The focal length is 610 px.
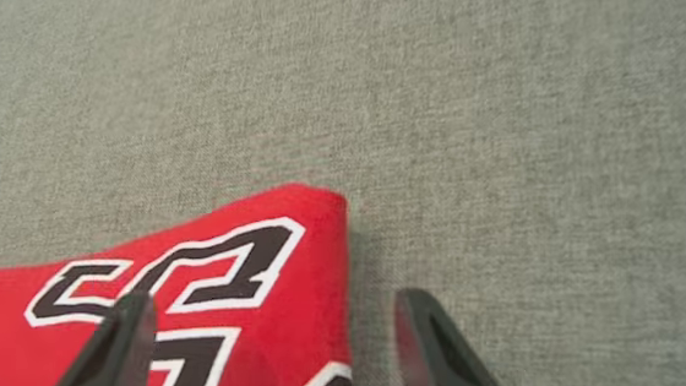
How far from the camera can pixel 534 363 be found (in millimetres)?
131

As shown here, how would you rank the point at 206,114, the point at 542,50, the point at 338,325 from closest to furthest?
the point at 338,325
the point at 542,50
the point at 206,114

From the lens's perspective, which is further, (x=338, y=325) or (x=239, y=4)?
(x=239, y=4)

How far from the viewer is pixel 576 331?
0.427ft

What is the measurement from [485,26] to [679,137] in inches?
2.26

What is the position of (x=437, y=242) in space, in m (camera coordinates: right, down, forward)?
(0.023, 0.012, 0.151)

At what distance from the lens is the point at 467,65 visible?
0.17 metres

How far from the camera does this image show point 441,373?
0.284 feet

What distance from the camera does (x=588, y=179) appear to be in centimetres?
14.4

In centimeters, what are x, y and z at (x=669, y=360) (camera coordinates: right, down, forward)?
(6.2, 3.2, 12.2)

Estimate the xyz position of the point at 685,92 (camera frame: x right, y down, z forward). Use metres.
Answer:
(0.073, -0.021, 0.145)

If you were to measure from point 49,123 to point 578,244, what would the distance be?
205 millimetres

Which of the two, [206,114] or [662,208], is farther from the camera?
[206,114]

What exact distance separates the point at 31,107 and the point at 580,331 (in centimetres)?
23.3

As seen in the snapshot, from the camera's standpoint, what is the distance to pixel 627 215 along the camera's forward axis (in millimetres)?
137

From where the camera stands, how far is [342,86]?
0.604ft

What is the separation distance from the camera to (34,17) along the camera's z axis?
0.966 feet

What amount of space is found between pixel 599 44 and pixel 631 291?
0.06m

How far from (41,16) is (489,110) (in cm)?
23.6

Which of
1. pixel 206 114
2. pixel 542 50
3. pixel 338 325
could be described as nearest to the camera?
pixel 338 325

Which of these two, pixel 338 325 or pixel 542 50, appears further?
pixel 542 50

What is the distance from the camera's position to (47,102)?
25.1cm

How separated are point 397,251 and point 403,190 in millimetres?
17
